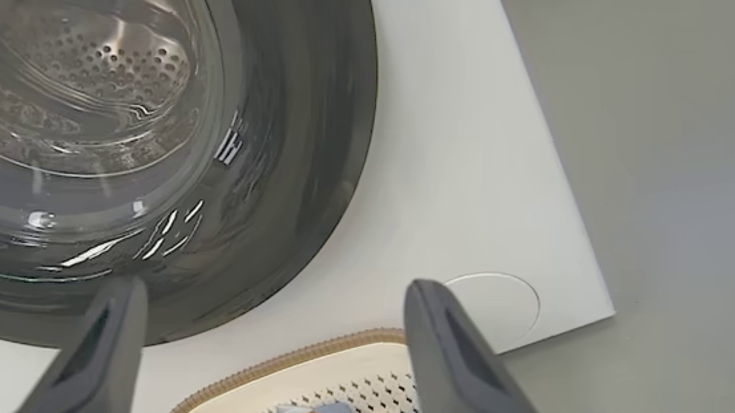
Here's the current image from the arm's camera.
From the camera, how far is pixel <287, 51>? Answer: 37.2 centimeters
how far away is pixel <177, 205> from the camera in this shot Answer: 46.5 centimeters
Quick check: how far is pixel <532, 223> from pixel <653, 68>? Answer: 41.6 centimeters
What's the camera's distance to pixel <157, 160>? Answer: 48.0 centimeters
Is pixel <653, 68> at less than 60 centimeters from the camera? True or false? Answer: False
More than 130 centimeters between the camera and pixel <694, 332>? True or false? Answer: False
